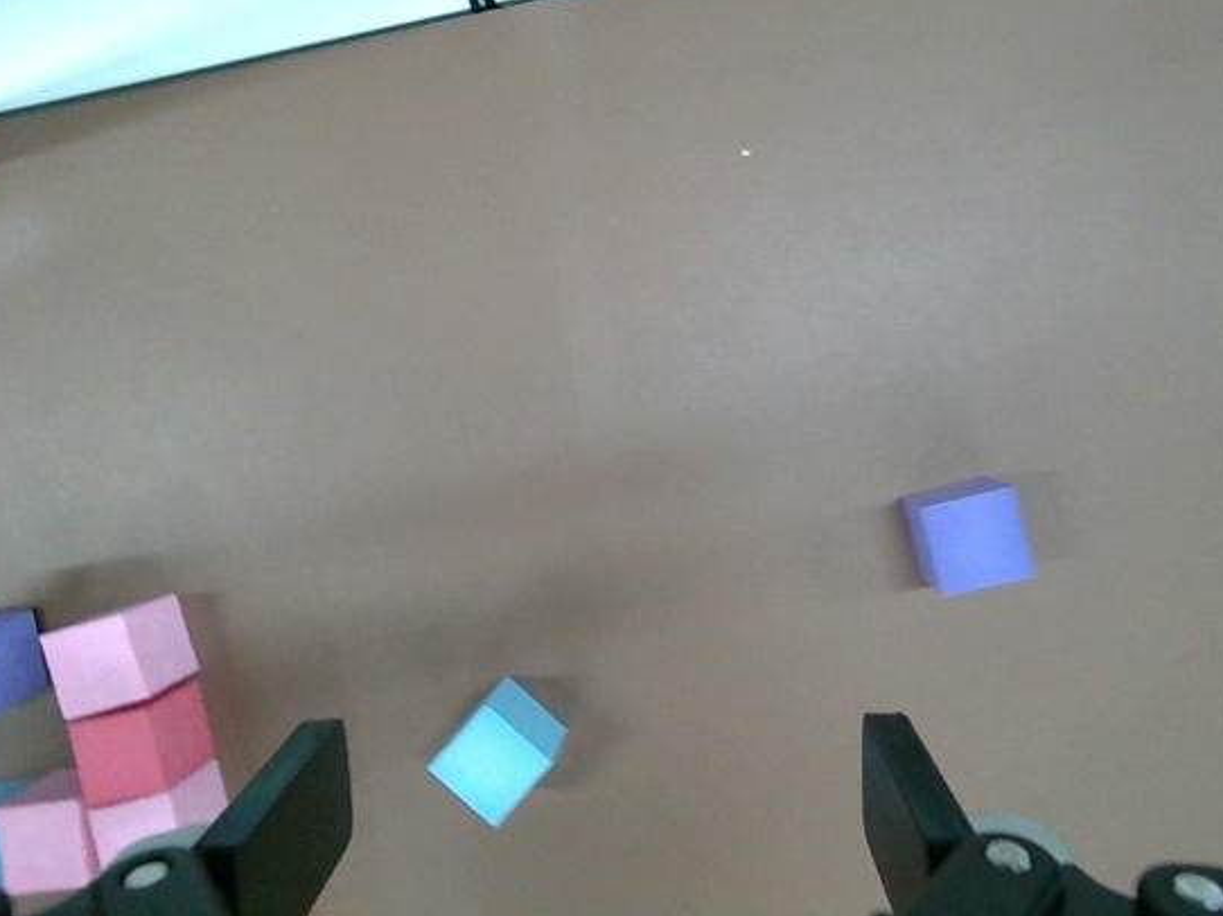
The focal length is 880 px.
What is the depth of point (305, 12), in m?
0.622
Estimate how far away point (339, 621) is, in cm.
64.0
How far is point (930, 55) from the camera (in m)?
0.596
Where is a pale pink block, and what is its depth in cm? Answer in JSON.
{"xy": [199, 799], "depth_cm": 62.2}
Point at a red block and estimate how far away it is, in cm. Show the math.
Location: (141, 750)
Edges: (129, 707), (160, 794)
Size in the image = sqrt((160 - 129)^2 + (794 - 707)^2) = 92 px
Actual size: about 6.4 cm
Distance = focal length * actual size / size in the image = 880 * 6.4 / 92 = 61.2 cm
